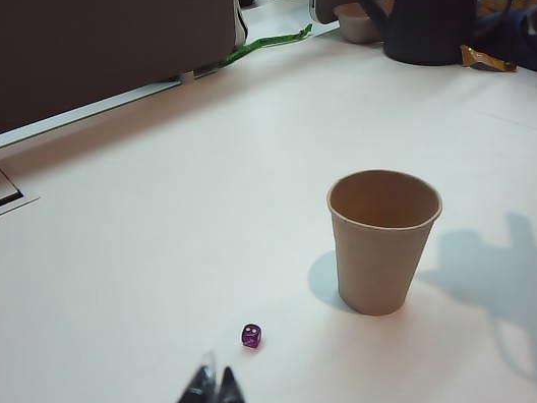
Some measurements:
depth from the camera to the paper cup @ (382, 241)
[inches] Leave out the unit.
11.7
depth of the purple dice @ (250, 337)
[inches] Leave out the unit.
13.1
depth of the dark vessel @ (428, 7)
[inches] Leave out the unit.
28.9
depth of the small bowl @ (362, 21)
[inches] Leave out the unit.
33.3
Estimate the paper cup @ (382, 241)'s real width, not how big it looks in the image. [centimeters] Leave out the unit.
6.5
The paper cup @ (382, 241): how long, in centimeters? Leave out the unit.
10.8
